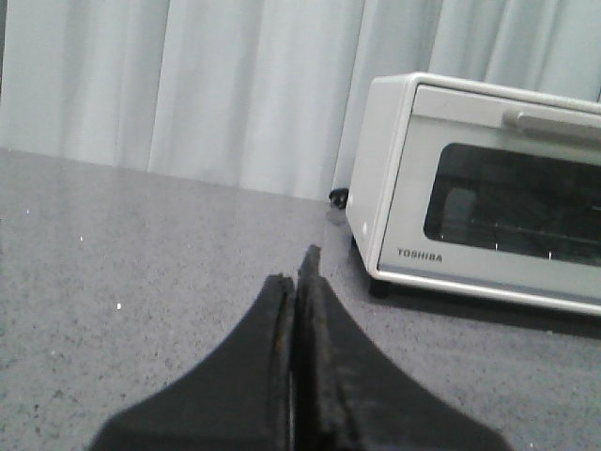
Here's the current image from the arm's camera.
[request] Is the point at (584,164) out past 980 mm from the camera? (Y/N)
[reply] N
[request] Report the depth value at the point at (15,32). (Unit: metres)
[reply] 0.724
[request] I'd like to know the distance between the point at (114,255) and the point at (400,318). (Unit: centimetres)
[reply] 27.2
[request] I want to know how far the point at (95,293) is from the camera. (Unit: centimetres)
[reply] 36.3
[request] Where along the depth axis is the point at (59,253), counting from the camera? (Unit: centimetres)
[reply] 42.3
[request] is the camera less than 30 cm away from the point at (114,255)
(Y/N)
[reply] N
